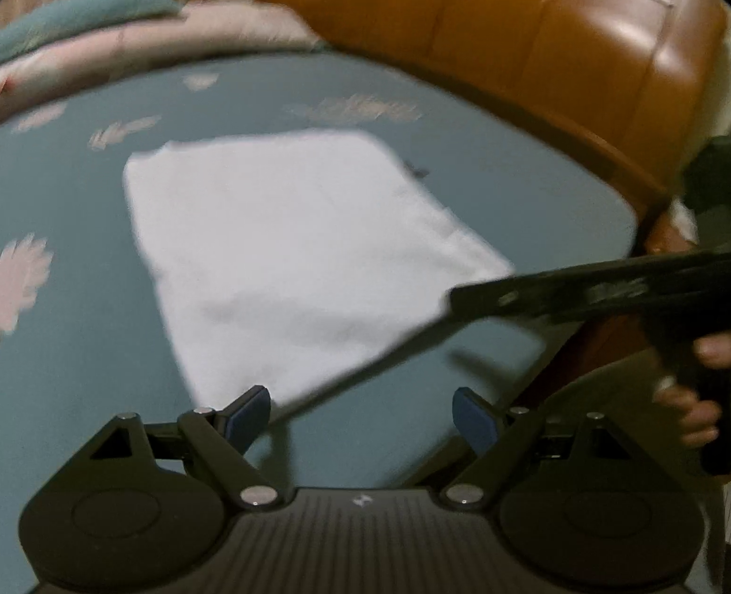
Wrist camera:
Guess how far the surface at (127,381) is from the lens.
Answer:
15.5 centimeters
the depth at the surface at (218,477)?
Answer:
6.4 centimeters
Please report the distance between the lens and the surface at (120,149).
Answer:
32.6 centimeters
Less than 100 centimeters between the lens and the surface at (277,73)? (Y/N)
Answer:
Y
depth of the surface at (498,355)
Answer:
21.5 centimeters
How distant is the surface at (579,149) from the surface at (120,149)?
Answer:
76.9 centimeters
